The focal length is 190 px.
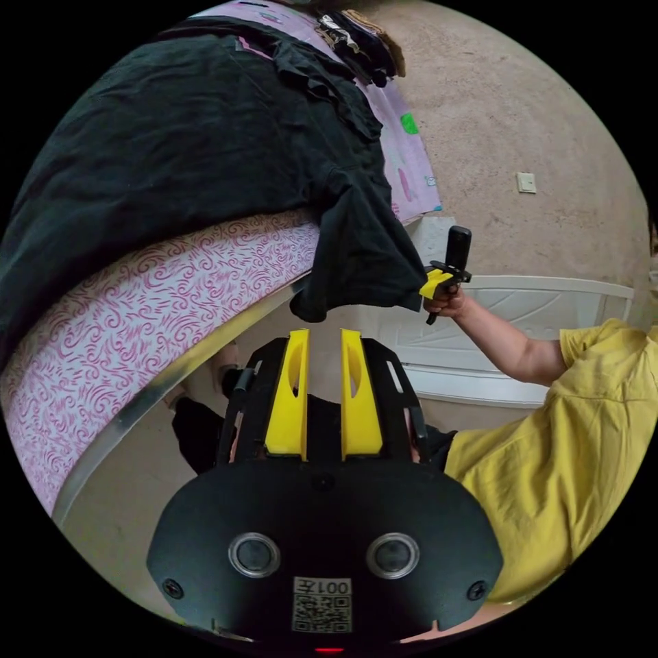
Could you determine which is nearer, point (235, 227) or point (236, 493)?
point (236, 493)

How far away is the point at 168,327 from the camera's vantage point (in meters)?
0.100

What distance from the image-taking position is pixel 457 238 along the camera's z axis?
0.970ft

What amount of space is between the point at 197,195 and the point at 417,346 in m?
1.998

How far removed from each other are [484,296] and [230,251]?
1.331 meters

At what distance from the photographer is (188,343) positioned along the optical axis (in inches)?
4.40

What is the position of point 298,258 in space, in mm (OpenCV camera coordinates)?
(-34, -79, 192)

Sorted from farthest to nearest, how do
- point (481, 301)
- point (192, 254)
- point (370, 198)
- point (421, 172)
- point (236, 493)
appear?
1. point (481, 301)
2. point (421, 172)
3. point (370, 198)
4. point (192, 254)
5. point (236, 493)

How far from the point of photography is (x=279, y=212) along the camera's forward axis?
0.159 m

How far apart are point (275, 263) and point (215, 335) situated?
0.085 metres

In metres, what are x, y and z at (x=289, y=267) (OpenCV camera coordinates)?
(-0.042, -0.066, 0.184)

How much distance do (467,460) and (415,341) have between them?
1632 millimetres

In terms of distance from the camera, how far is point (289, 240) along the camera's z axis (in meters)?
0.181

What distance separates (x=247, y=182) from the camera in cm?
12.3

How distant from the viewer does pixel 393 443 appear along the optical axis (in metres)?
0.063

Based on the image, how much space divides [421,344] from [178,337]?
196.0cm

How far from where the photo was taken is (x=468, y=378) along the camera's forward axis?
1.639 meters

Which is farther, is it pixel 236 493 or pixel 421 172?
pixel 421 172

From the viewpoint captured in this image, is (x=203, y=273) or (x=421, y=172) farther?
(x=421, y=172)

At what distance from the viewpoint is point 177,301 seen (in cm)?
10.4

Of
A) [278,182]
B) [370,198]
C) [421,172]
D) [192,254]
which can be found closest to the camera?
[192,254]

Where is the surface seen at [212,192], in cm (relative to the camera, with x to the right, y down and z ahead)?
(-8.8, -10.5, 10.3)

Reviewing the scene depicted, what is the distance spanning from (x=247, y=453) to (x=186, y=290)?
0.371 feet
